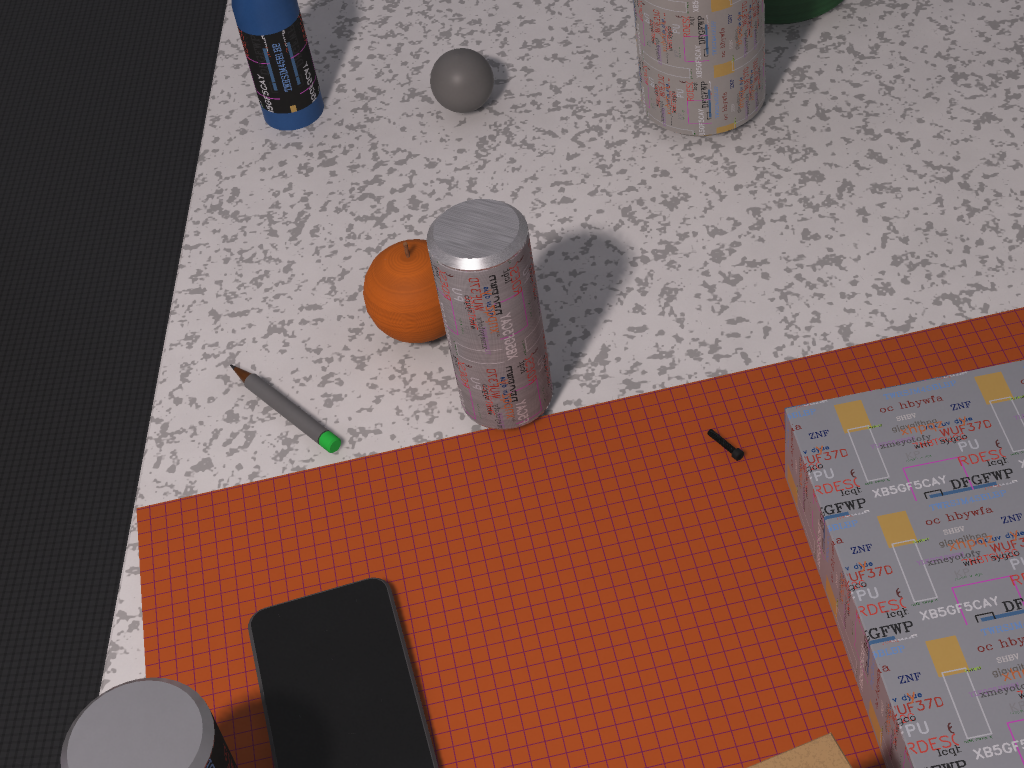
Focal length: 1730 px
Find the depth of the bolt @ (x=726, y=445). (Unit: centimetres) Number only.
94.5
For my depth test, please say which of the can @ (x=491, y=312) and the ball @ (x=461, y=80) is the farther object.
ball
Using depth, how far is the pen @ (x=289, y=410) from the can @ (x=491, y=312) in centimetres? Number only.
16.0
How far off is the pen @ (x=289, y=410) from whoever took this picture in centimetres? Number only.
99.7
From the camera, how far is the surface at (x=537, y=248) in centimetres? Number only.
107.6
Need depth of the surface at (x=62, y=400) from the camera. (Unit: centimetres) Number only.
212.7
